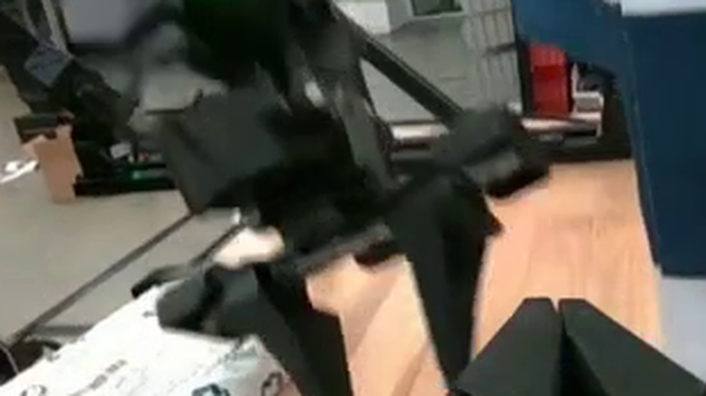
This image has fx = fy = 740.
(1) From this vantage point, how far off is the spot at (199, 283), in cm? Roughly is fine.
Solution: 35 cm
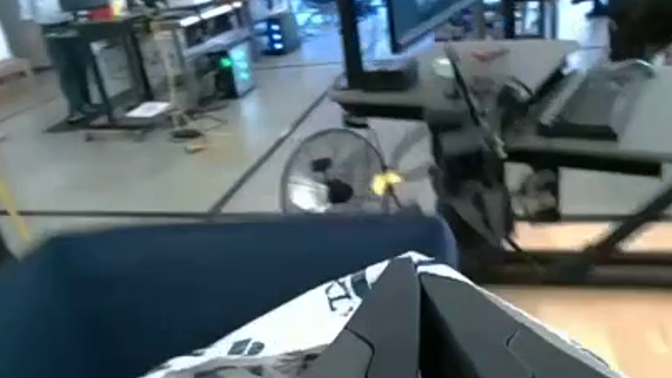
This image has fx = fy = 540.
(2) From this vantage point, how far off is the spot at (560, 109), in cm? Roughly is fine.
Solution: 111 cm
